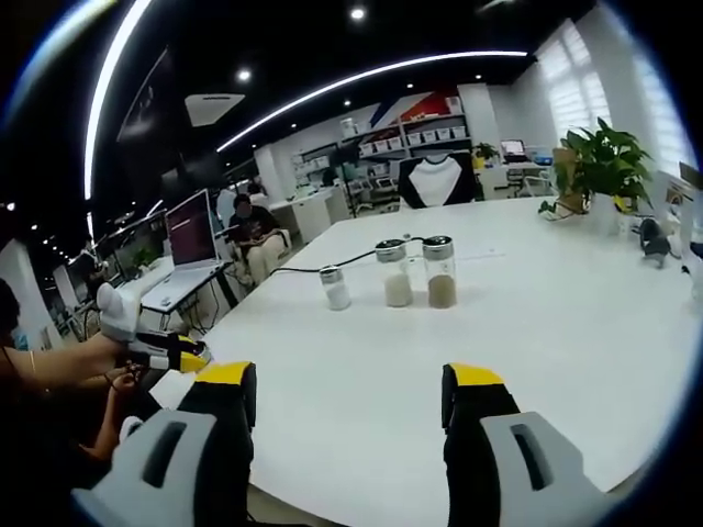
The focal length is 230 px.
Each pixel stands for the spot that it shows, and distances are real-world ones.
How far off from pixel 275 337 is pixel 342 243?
54.6 centimetres

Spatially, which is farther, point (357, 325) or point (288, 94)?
point (288, 94)

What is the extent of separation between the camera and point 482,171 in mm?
2460

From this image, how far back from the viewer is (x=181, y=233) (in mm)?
693

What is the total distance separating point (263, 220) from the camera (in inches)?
92.29

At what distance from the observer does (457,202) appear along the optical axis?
1072 mm

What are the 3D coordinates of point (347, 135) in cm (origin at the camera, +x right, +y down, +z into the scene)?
(-3.3, -293.9, 479.6)

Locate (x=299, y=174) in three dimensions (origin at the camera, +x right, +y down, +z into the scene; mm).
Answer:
(-1288, -2279, 5579)

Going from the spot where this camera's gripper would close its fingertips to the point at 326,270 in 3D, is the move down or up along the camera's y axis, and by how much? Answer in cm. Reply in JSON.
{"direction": "up", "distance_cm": 3.7}

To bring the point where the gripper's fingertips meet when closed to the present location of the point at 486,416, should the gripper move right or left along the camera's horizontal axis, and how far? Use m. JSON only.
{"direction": "right", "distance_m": 0.035}

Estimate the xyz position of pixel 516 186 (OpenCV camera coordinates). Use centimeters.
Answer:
(315.4, -142.7, 332.5)

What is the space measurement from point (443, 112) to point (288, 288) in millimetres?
5206

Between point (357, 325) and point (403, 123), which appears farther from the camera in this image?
point (403, 123)

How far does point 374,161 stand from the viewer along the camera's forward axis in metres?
4.989

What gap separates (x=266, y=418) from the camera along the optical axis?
0.854ft

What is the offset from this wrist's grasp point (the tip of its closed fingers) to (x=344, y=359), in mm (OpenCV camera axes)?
(-19, 103, 222)

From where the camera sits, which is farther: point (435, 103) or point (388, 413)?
point (435, 103)

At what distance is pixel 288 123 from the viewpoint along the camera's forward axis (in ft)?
16.264

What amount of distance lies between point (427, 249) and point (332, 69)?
4.220m

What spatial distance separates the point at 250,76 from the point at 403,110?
11.383 ft

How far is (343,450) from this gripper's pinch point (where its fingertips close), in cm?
18.0

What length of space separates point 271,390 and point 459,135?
523.4 centimetres

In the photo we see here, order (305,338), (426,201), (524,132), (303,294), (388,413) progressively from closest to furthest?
(388,413), (305,338), (303,294), (426,201), (524,132)

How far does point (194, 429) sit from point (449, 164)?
1.324 meters

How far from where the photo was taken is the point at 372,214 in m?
4.413

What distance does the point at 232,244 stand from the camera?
2314 millimetres

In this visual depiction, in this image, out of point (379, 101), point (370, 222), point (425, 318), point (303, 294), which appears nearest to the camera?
point (425, 318)
